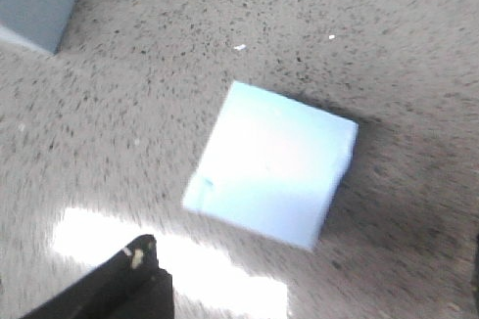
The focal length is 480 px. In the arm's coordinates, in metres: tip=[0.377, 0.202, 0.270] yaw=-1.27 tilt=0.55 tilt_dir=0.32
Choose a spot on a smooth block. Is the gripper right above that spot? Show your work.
Smooth block: at (277, 155)
Where the gripper would land: (324, 245)
Offset right in the picture ≈ -0.019 m
Offset up in the picture ≈ 0.040 m
Picture right, in the arm's axes = (cos(yaw), sin(yaw)) = (cos(-1.27), sin(-1.27)) = (0.296, -0.955)
Picture up, in the arm's axes = (-sin(yaw), cos(yaw)) = (0.955, 0.296)
Move = offset right × picture right + offset up × picture up = -0.019 × (0.296, -0.955) + 0.040 × (0.955, 0.296) = (0.033, 0.030) m
Goal = tip + move = (0.377, 0.202) + (0.033, 0.030) = (0.410, 0.232) m
Length of the move = √(0.033² + 0.030²) = 0.045 m
Lined up (within 0.02 m)? 0.045 ≥ 0.02, so no
